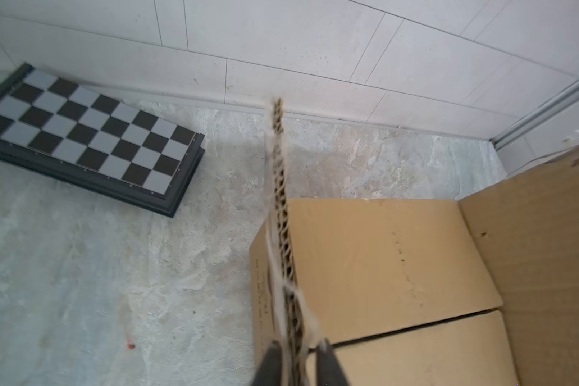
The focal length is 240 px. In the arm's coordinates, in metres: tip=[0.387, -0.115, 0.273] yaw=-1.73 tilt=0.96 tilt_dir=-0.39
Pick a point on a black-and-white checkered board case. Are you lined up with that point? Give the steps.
Black-and-white checkered board case: at (42, 124)
Spot straight below the gripper: (296, 354)
Gap right in the picture ≈ -0.274 m
Gap up in the picture ≈ 0.242 m
Picture right, in the arm's axes = (cos(yaw), sin(yaw)) = (cos(-1.73), sin(-1.73)) = (-0.159, -0.987)
Picture up, in the arm's axes = (-sin(yaw), cos(yaw)) = (0.987, -0.159)
Move = gap right * picture right + gap up * picture up = -0.274 * (-0.159, -0.987) + 0.242 * (0.987, -0.159) = (0.282, 0.232) m
New position = tip + move = (0.387, -0.115) + (0.282, 0.232) = (0.669, 0.117) m
Length of the move = sqrt(0.282^2 + 0.232^2) = 0.365 m
Lined up (within 0.02 m)? 0.365 >= 0.02, so no
